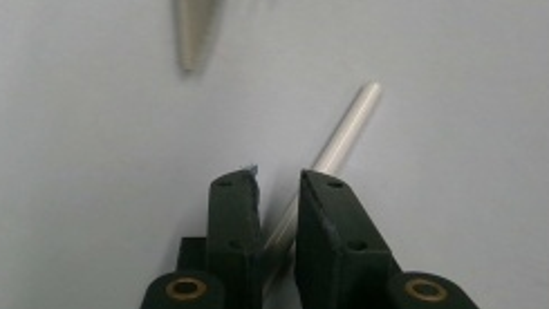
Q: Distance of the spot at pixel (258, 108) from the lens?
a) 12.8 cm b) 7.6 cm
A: a)
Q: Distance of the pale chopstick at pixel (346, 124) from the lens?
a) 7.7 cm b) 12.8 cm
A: b)
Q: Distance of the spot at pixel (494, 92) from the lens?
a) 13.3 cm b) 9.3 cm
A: a)
